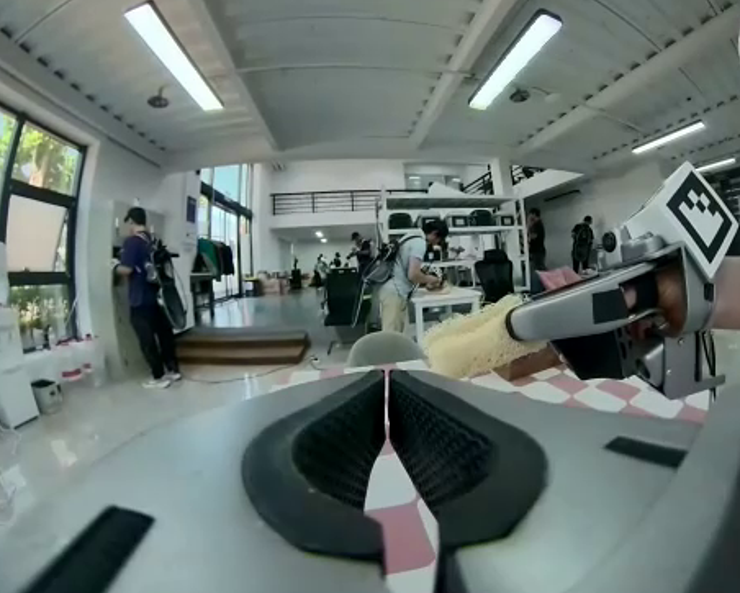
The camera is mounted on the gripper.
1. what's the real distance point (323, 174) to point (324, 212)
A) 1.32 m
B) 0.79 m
B)
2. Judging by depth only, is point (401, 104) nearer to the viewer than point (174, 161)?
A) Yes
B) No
A)
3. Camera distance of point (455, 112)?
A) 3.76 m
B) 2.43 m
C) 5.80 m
B)
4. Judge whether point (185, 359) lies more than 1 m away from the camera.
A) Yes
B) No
A)
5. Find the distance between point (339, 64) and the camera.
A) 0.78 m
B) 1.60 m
B)
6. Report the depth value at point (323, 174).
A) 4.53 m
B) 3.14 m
A)
